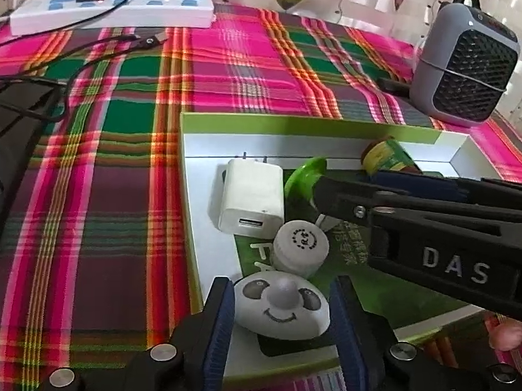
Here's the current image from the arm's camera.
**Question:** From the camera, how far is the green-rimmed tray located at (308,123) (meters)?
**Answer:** 0.215 m, roughly.

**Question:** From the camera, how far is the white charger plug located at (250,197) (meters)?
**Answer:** 0.175 m, roughly.

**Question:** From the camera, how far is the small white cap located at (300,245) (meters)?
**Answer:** 0.164 m, roughly.

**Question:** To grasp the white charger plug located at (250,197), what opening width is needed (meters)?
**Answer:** Probably around 0.033 m.

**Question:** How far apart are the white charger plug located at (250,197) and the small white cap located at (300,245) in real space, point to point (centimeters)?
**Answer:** About 3.6 cm, straight-line.

